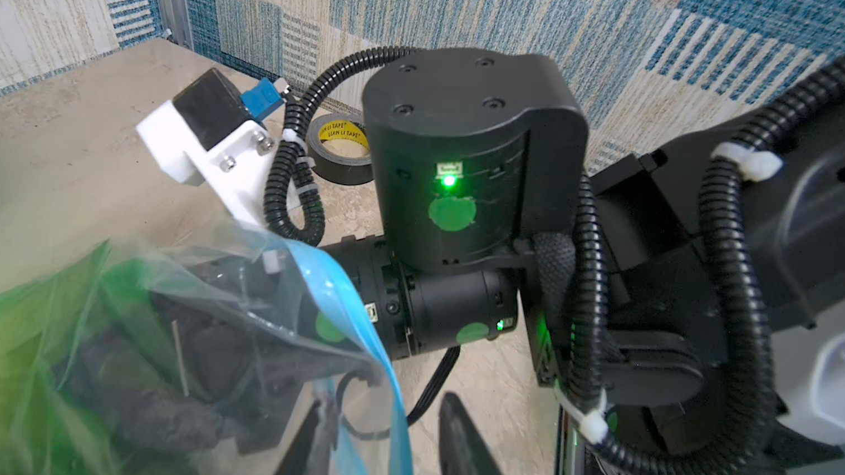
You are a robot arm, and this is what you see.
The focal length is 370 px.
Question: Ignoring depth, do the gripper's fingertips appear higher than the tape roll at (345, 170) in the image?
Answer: no

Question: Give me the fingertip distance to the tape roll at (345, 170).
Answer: roughly 373 millimeters

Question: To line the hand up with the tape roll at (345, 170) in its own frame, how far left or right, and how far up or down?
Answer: left 54 millimeters, then down 91 millimeters

